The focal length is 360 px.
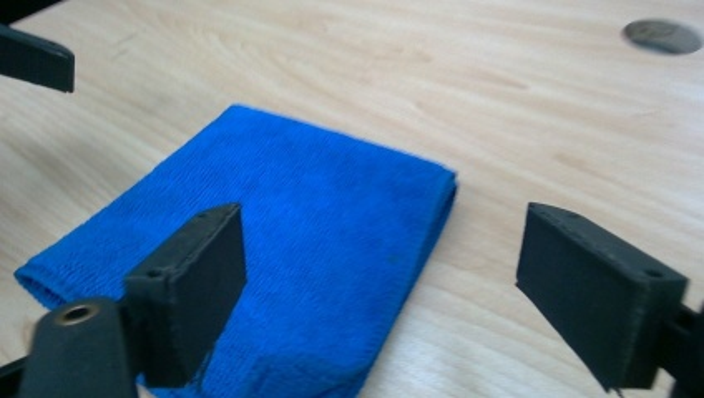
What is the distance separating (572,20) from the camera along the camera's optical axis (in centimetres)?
28.8

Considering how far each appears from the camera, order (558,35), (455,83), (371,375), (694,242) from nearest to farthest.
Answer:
(371,375) < (694,242) < (455,83) < (558,35)

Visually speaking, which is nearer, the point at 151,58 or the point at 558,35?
the point at 558,35

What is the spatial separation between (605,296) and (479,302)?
9.3 cm

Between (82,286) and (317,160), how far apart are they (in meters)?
0.120

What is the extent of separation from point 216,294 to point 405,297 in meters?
0.099

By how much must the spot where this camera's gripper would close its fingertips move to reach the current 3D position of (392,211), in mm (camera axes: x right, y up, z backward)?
(11, 0, -60)

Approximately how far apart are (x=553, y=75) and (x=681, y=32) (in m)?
0.113

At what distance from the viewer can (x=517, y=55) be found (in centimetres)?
26.6

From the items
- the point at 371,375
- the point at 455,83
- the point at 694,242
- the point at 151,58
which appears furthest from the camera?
the point at 151,58

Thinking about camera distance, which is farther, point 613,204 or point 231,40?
point 231,40

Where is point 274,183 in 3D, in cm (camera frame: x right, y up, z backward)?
(-4.1, 0.8, -19.3)

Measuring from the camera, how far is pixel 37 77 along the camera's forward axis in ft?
0.642

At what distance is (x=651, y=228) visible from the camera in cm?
17.2

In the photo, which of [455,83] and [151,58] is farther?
[151,58]

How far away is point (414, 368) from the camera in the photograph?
0.144m

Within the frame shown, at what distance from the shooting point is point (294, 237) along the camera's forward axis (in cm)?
17.4

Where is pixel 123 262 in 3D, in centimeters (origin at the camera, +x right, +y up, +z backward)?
(-10.3, -2.9, -16.2)

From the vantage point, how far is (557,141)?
21.1 centimetres

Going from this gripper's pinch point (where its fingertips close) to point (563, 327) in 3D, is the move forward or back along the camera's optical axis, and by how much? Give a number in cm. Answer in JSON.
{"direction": "back", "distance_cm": 3.1}

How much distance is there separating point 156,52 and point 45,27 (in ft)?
0.519

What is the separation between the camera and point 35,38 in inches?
7.53

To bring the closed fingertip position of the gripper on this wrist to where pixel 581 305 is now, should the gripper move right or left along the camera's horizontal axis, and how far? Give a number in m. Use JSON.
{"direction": "right", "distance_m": 0.040}

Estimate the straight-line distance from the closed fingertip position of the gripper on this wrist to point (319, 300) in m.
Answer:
0.060

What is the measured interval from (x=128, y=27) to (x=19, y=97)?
0.116m

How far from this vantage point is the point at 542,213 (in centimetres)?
8.9

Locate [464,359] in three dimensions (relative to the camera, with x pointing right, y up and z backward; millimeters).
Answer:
(45, -65, -145)
